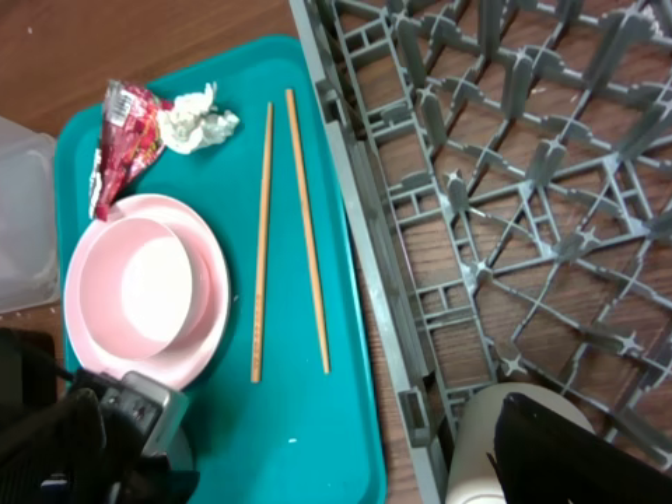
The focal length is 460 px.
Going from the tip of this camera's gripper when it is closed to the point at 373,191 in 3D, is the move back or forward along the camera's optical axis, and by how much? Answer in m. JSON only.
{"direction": "forward", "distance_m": 0.204}

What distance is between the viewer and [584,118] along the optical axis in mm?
323

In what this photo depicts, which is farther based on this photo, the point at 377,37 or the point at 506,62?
the point at 377,37

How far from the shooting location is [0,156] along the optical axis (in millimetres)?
403

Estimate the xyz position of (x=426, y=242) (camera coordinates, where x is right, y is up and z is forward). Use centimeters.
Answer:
(6.6, 0.7, 34.4)

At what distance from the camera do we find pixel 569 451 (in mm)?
75

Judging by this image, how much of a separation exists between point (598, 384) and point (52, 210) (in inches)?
20.18

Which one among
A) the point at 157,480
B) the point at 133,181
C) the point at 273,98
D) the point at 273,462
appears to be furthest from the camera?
the point at 133,181

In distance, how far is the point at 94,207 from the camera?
40.6 cm

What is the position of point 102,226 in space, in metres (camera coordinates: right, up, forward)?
(-0.226, 0.025, 0.422)

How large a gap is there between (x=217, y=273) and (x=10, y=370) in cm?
28.8

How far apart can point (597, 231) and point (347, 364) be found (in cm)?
19.4

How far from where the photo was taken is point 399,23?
0.978 ft

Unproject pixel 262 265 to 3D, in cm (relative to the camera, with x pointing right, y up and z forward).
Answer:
(-6.2, -1.1, 37.8)

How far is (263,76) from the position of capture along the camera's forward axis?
1.322ft

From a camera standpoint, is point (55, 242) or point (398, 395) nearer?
point (398, 395)

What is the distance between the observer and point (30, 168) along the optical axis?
43.8 centimetres

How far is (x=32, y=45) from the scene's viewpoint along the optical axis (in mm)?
513

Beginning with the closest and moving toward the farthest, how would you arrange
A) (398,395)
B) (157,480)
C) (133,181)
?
(398,395)
(157,480)
(133,181)

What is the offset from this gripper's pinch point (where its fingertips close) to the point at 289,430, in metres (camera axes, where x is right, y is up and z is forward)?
(-0.030, -0.108, 0.267)

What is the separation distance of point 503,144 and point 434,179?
5.4cm

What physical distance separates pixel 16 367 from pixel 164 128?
31.4cm

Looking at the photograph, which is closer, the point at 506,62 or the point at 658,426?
the point at 658,426

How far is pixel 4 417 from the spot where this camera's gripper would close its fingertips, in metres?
0.169

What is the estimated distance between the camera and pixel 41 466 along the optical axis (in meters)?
0.071

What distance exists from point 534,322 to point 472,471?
0.424 feet

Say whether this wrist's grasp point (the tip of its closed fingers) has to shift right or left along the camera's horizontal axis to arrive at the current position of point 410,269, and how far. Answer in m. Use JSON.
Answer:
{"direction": "right", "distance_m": 0.062}
